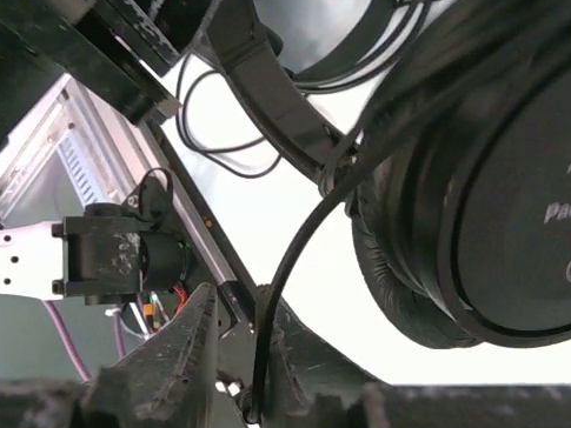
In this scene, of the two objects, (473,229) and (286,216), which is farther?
(286,216)

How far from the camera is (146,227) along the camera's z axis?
21.41 inches

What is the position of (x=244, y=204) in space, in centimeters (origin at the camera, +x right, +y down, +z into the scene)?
(-4.2, -1.0, 50.5)

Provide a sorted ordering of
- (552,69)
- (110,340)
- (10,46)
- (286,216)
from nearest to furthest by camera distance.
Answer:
(552,69) → (10,46) → (286,216) → (110,340)

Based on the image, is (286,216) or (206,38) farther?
(286,216)

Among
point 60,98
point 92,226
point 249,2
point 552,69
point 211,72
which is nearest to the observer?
point 552,69

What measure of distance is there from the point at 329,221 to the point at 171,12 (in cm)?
30.7

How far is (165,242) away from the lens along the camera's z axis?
0.500 metres

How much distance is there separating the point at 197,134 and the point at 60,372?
0.362m

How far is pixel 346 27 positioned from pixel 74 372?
20.06 inches

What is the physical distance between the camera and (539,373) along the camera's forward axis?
0.366m

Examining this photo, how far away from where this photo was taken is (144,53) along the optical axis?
15.7 cm

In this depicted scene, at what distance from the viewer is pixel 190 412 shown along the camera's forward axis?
7.2 centimetres

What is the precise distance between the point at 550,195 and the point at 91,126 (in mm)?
618

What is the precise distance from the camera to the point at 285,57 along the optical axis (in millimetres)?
495

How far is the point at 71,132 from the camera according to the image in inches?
25.52

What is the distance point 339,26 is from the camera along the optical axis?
469 millimetres

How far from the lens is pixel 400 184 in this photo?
10.0cm

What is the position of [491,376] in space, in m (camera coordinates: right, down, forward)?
(0.150, 0.120, 0.381)

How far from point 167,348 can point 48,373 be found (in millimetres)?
651

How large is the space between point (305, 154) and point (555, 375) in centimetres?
27.1

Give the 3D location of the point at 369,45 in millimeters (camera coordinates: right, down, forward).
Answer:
(68, -140, 433)

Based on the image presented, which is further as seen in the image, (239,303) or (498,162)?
(239,303)
